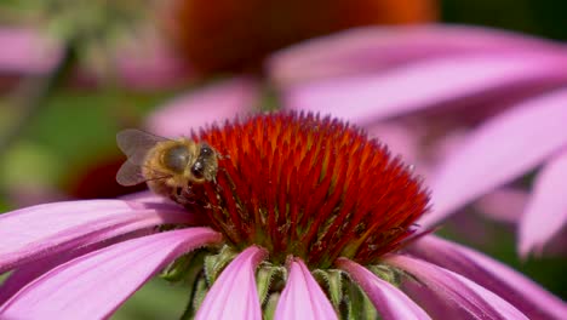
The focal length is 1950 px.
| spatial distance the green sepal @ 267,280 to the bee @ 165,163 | 23mm |
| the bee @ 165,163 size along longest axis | 12mm |
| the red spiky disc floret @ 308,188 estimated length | 28mm |
